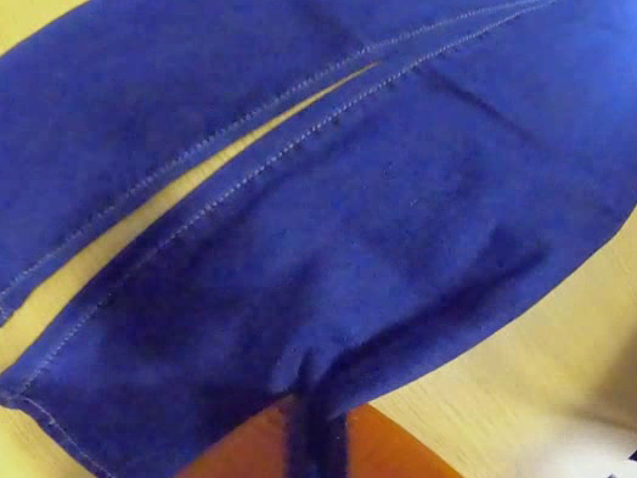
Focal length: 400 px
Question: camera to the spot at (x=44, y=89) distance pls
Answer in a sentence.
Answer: The picture puts the spot at (x=44, y=89) at a depth of 16.8 cm.

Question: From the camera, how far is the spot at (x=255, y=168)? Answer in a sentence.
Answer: The estimated depth of the spot at (x=255, y=168) from the camera is 17.6 cm.

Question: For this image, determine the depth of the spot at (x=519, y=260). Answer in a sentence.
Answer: Seen from the camera, the spot at (x=519, y=260) lies at a depth of 16.6 cm.

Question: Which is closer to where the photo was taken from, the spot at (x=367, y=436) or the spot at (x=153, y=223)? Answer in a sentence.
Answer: Of the spot at (x=367, y=436) and the spot at (x=153, y=223), the camera is closer to the spot at (x=367, y=436).

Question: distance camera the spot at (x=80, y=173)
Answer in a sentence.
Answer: The picture puts the spot at (x=80, y=173) at a depth of 16.7 cm.

